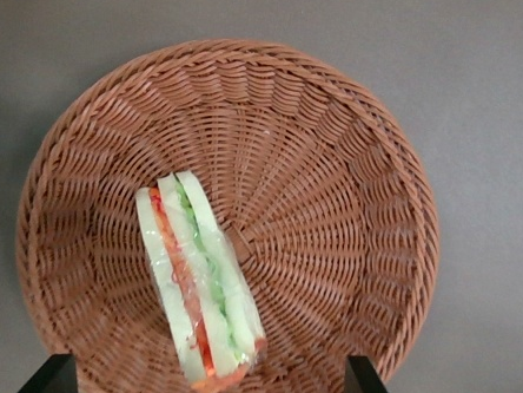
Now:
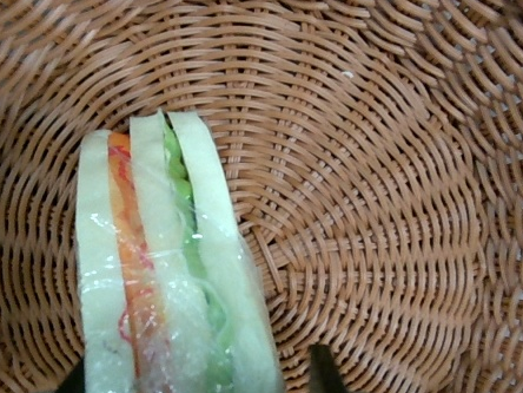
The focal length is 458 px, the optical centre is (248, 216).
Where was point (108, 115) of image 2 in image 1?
[145, 177]
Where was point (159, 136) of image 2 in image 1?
[173, 187]
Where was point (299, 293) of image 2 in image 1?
[262, 253]
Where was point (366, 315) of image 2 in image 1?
[301, 259]
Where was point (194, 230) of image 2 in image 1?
[197, 231]
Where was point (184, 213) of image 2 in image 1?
[191, 224]
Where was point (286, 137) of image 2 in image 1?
[239, 173]
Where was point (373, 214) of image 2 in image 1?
[293, 204]
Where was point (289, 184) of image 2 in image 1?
[245, 197]
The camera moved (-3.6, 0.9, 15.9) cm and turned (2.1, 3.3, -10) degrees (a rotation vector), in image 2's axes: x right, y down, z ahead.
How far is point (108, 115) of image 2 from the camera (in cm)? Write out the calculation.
Match in image 1: (145, 177)
Lens distortion: small
With the camera's turn undone = (145, 177) rotated by (-2.1, -3.3, 10) degrees = (124, 174)
Parallax in y = 174 - 115 = 59 px
Pixels from centre = 174 - 216 = -42 px
Depth = (focal length * move down - pixels from centre * move ahead) / parallax = (458 * 0.9 - (-42) * 15.9) / 59 = (412.2 - (-667.8)) / 59 = 1080 / 59 = 18.3 cm
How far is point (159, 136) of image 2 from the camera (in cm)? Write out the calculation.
Match in image 1: (173, 187)
Lens distortion: small
With the camera's turn undone = (173, 187) rotated by (-2.1, -3.3, 10) degrees = (151, 189)
Parallax in y = 189 - 136 = 53 px
Pixels from centre = 189 - 216 = -27 px
Depth = (focal length * move down - pixels from centre * move ahead) / parallax = (458 * 0.9 - (-27) * 15.9) / 53 = (412.2 - (-429.3)) / 53 = 841.5 / 53 = 15.9 cm
